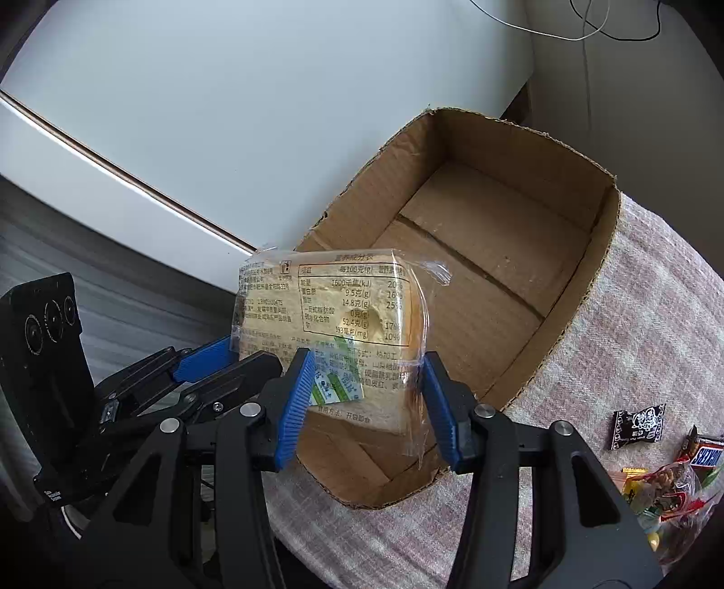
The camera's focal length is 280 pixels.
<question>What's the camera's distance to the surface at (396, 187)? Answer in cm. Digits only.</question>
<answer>22.8</answer>
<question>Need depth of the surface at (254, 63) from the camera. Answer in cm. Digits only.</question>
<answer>13.9</answer>
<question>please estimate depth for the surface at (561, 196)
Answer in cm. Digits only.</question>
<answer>16.2</answer>
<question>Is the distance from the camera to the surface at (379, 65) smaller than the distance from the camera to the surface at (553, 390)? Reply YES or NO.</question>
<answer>NO</answer>
